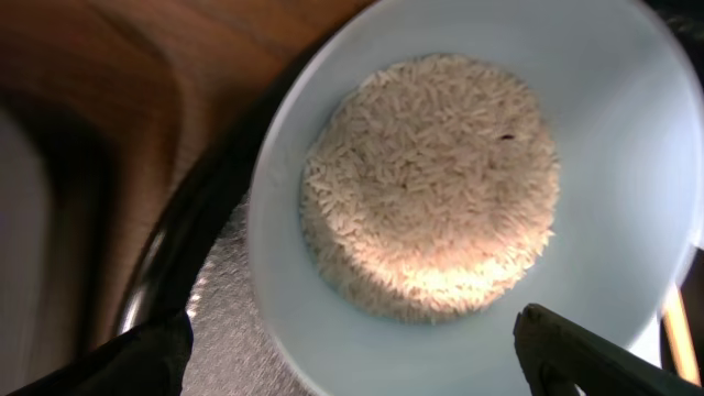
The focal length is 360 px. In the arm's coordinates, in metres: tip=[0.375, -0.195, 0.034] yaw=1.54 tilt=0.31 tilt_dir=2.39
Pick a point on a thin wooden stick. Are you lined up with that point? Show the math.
Thin wooden stick: pixel (675, 317)
Where the gripper would land: (336, 283)
Offset right in the picture ≈ 0.158 m
Offset up in the picture ≈ -0.033 m
Picture right, in the arm's axes = (cos(yaw), sin(yaw)) = (cos(1.54), sin(1.54)) = (0.031, 1.000)
Picture up, in the arm's axes = (-sin(yaw), cos(yaw)) = (-1.000, 0.031)
Move = offset right * picture right + offset up * picture up = 0.158 * (0.031, 1.000) + (-0.033) * (-1.000, 0.031) = (0.038, 0.157) m
Target = tip + move = (0.375, -0.195) + (0.038, 0.157) = (0.413, -0.038) m
Length of the move = sqrt(0.038^2 + 0.157^2) = 0.162 m
Lined up (within 0.02 m)? 0.162 >= 0.02, so no
